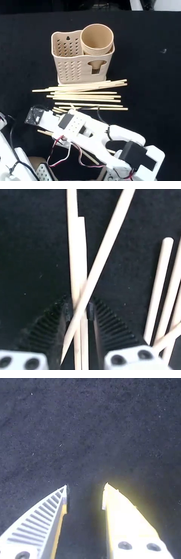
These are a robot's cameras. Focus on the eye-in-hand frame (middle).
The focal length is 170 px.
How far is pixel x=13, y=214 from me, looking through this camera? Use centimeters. Maybe 9.9 cm.
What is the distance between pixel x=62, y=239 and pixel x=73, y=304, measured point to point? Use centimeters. approx 4.5 cm
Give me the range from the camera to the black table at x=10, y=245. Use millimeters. Maybe 106 mm.
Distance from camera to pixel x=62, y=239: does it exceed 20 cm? no
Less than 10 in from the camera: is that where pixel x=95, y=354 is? yes
